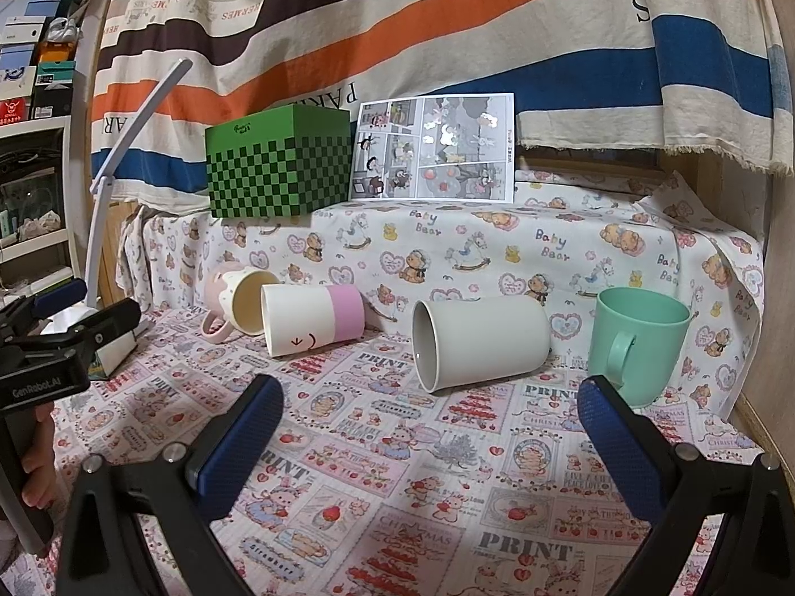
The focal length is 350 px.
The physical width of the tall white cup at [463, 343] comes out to 6.9cm.
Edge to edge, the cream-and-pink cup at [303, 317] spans 6.8cm.
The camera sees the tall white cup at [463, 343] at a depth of 27.3cm.
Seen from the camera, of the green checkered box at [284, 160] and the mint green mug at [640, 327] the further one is the green checkered box.
